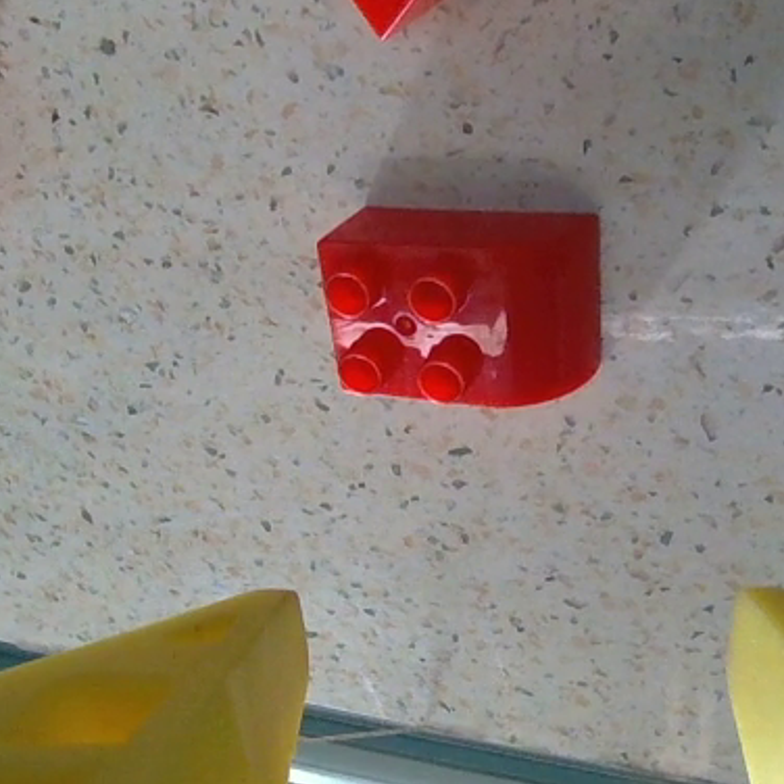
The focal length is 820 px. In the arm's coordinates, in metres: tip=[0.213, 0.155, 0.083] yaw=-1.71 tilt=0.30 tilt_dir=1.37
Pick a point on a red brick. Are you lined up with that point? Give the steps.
Red brick: at (459, 334)
Going straight down, the gripper lands at: (626, 343)
Offset right in the image ≈ -0.026 m
Offset up in the image ≈ 0.008 m
Image right, in the arm's axes = (cos(yaw), sin(yaw)) = (cos(-1.71), sin(-1.71)) = (-0.139, -0.990)
Image up, in the arm's axes = (-sin(yaw), cos(yaw)) = (0.990, -0.139)
Move = offset right × image right + offset up × image up = -0.026 × (-0.139, -0.990) + 0.008 × (0.990, -0.139) = (0.012, 0.025) m
Goal = tip + move = (0.213, 0.155) + (0.012, 0.025) = (0.225, 0.180) m
Distance to move = √(0.012² + 0.025²) = 0.028 m
Lined up (within 0.02 m)? 0.028 ≥ 0.02, so no
